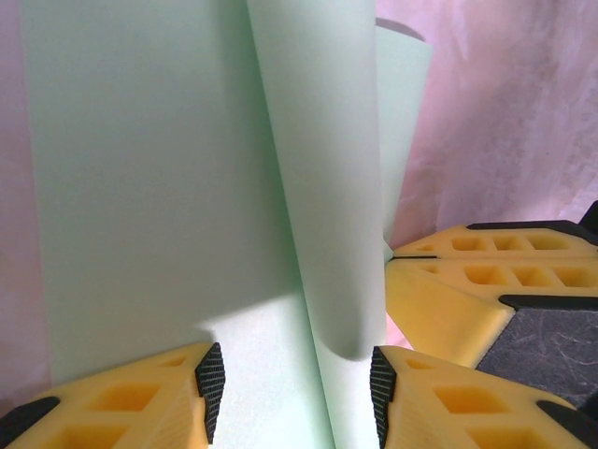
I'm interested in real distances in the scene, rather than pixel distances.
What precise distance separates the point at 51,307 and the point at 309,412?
9.3cm

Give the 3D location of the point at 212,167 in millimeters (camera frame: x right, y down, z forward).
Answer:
(-17, -13, 79)

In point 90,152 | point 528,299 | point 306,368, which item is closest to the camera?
point 90,152

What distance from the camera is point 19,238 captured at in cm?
6.0

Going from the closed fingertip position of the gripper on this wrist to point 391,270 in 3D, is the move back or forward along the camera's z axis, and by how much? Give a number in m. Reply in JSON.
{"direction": "forward", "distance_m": 0.024}

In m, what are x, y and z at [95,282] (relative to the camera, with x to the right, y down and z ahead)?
(-0.038, 0.011, 0.070)

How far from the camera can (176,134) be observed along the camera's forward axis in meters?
0.07

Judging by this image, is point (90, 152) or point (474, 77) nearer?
point (90, 152)

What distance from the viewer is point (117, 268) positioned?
0.07 meters

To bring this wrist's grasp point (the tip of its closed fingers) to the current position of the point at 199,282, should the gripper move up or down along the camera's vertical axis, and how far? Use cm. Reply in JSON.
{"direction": "up", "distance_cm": 2.2}

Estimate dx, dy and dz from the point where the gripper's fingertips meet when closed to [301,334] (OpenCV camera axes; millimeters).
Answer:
(2, -2, 19)

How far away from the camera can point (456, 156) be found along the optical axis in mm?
140

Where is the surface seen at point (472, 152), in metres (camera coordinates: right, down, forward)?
(0.072, -0.030, 0.147)

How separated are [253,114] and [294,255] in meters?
0.04

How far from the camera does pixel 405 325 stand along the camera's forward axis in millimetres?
115

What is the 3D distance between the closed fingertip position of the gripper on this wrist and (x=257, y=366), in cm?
1.6

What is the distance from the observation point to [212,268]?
8.6 centimetres

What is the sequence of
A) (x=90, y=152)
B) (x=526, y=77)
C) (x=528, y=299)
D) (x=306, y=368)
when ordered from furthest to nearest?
(x=526, y=77)
(x=306, y=368)
(x=528, y=299)
(x=90, y=152)

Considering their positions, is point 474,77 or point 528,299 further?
point 474,77

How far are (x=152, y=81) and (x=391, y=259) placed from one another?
8.8 centimetres

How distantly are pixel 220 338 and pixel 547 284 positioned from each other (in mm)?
90

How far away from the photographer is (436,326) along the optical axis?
10.6 cm

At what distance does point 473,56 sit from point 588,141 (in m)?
0.17

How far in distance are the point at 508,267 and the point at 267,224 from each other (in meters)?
0.07

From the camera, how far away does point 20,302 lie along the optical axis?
0.06 metres

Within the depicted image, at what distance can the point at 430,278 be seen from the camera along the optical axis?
10.7 centimetres

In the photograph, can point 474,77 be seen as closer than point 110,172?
No
